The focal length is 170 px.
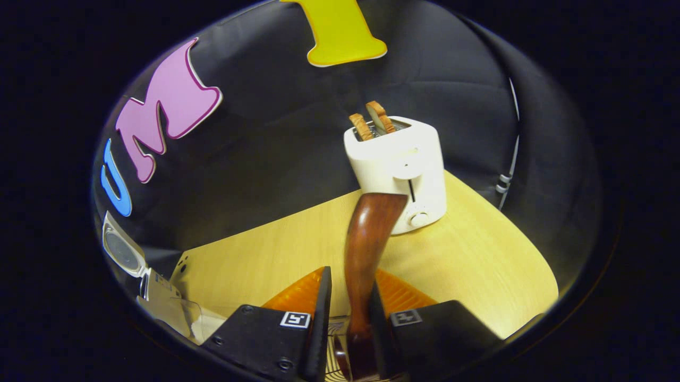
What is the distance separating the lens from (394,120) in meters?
0.259

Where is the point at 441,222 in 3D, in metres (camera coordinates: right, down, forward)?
(0.163, 0.049, 0.237)

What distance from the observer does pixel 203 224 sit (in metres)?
0.380

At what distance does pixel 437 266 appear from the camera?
0.184 metres

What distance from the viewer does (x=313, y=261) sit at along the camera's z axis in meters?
0.277

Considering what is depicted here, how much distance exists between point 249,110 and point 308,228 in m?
0.295

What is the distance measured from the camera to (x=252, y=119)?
9.68 inches

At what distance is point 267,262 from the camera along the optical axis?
1.020 feet

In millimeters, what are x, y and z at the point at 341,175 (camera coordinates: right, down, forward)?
(2, -52, 377)

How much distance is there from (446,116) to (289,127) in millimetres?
337

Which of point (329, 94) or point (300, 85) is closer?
point (300, 85)

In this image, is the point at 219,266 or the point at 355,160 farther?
the point at 219,266

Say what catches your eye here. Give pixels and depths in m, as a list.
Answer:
- white toaster (401, 170): 0.175 m

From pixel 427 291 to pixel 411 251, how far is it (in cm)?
7.4

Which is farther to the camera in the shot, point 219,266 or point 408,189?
point 219,266

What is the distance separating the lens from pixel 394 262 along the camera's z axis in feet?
0.716

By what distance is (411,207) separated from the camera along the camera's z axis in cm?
20.6

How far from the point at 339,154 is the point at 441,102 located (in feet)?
0.887
